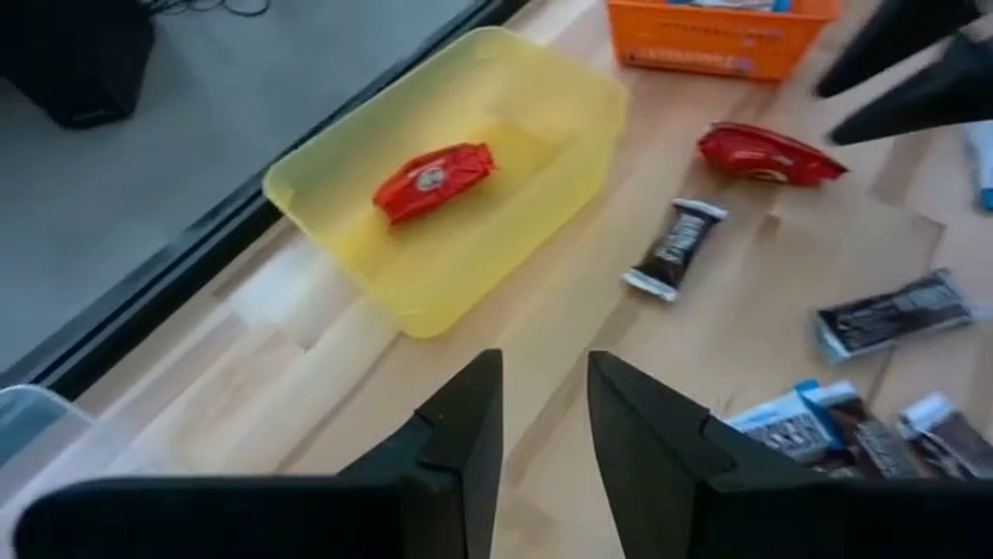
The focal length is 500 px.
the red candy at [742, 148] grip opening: 2.9 cm
